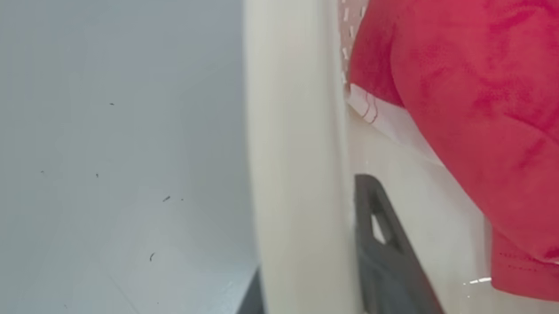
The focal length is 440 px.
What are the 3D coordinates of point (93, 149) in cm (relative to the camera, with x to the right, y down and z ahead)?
(-9.9, -0.5, 25.0)

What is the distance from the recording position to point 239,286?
24.3 cm

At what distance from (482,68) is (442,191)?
6.5cm

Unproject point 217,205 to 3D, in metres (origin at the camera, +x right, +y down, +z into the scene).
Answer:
(-0.033, 0.026, 0.245)

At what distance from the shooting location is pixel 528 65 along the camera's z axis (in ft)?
0.568

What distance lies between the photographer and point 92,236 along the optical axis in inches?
9.85

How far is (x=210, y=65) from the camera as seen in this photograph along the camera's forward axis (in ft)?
0.803

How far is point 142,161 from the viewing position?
0.248 metres

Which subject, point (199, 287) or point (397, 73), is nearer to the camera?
point (397, 73)

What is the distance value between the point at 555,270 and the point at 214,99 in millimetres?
187

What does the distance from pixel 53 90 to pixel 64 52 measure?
2.2 cm

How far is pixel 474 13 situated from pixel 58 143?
222 mm

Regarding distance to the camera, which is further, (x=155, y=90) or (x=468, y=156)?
(x=155, y=90)

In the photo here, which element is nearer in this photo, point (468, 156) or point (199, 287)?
point (468, 156)

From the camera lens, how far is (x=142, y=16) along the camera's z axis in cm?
24.7

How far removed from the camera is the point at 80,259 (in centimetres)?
25.1

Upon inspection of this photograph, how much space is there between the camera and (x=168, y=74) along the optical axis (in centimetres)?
24.7

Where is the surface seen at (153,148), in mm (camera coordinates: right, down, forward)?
(-67, -5, 247)

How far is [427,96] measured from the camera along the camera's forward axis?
0.173 meters

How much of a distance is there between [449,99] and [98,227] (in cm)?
19.2

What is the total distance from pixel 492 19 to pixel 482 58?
0.062ft
